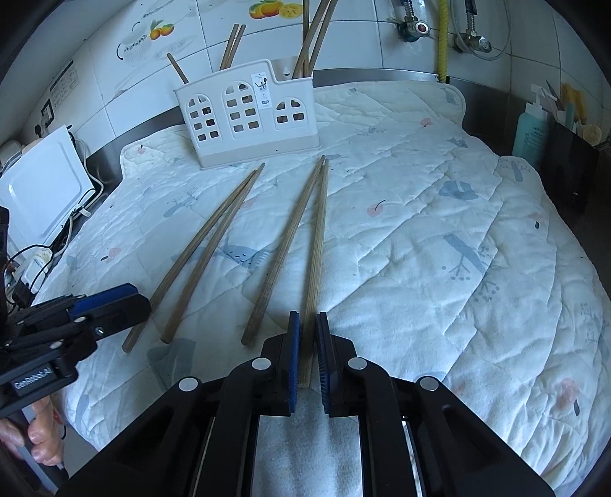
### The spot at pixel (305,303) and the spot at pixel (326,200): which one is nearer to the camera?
The spot at pixel (305,303).

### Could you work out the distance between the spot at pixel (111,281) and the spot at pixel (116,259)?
3.6 cm.

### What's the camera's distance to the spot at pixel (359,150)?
28.5 cm.

